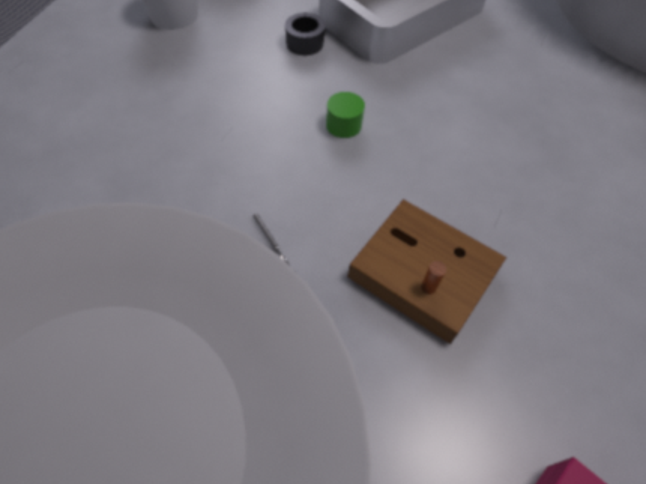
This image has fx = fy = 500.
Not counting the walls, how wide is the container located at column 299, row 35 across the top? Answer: 0.021 meters
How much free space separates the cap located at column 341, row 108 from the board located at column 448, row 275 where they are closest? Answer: 0.067 meters
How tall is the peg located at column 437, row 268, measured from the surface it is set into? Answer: 0.020 meters
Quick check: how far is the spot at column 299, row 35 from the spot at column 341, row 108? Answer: 0.084 meters
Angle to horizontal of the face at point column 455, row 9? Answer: 90 degrees
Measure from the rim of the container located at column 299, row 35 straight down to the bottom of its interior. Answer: 0.015 meters
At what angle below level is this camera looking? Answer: 58 degrees
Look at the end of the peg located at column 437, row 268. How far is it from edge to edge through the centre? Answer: 0.008 meters
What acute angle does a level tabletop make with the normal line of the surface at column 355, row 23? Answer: 1 degree
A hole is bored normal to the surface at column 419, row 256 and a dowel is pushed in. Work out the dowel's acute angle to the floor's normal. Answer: 0 degrees
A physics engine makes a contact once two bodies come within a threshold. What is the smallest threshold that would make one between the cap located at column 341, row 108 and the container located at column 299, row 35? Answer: 0.065 meters
